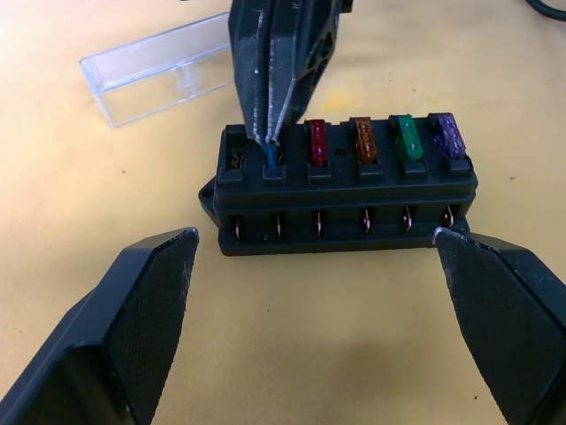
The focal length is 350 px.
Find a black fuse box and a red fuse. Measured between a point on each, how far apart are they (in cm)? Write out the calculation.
Black fuse box: at (347, 204), depth ≈ 12.7 cm
Red fuse: at (319, 150), depth ≈ 12.7 cm
Offset in the image plane ≈ 2.2 cm
Depth offset = 12.7 - 12.7 = 0.0 cm
Distance = sqrt(offset in the image plane^2 + depth offset^2) = sqrt(2.2^2 + 0.0^2) = 2.2 cm
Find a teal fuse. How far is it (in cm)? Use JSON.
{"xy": [409, 150], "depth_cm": 12.5}
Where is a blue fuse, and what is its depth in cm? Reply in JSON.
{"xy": [448, 141], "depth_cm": 12.9}
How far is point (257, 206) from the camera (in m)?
0.125
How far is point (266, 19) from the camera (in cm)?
10.4
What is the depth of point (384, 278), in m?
0.131
